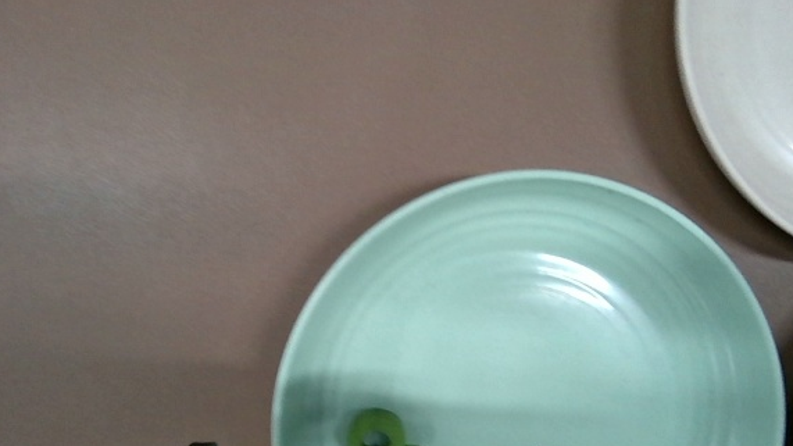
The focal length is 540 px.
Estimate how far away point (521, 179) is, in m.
0.198
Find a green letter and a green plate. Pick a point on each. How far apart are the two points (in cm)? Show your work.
Green letter: pixel (379, 441), depth ≈ 22.2 cm
Green plate: pixel (590, 320), depth ≈ 22.4 cm
Difference across the image ≈ 10.1 cm
Depth difference = 22.4 - 22.2 = 0.2 cm
Straight-line distance = √(difference across the image² + depth difference²) = √(10.1² + 0.2²) = 10.1 cm
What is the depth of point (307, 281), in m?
0.223
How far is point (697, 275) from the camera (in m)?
0.211
